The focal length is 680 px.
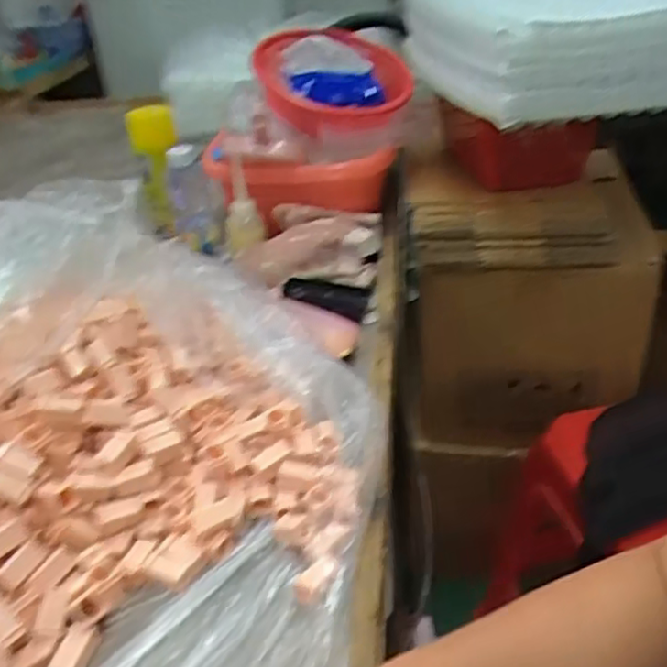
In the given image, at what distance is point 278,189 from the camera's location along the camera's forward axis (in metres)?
0.909

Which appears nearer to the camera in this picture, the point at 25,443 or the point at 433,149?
the point at 25,443

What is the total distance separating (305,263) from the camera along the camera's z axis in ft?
2.782

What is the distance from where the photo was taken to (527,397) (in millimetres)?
1015

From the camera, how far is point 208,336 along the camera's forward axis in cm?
74.9

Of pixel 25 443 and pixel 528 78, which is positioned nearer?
pixel 25 443

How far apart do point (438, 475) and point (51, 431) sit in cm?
66.0

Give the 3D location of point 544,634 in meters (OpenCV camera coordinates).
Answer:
(0.114, 0.163, 0.365)

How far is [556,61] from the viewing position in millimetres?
717

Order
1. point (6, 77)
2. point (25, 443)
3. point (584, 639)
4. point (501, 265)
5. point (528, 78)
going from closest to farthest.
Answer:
point (584, 639)
point (25, 443)
point (528, 78)
point (501, 265)
point (6, 77)

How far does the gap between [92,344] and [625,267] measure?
26.12 inches

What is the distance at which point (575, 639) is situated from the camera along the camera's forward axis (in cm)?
36.1

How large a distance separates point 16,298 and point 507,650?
1.482ft

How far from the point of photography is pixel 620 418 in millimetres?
800

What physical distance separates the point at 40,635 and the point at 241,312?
0.342 meters

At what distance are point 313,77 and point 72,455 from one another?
56.8 cm

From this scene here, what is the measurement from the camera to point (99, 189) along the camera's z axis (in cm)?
64.1

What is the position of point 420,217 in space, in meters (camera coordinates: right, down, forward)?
(0.114, -0.152, 0.884)

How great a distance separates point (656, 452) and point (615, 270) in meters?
0.251

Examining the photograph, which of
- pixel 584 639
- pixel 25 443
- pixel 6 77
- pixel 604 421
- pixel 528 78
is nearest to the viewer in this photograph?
pixel 584 639

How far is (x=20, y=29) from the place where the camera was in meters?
2.331

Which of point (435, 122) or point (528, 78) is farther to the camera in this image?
point (435, 122)

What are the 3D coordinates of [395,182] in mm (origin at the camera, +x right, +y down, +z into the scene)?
(89, -216, 970)
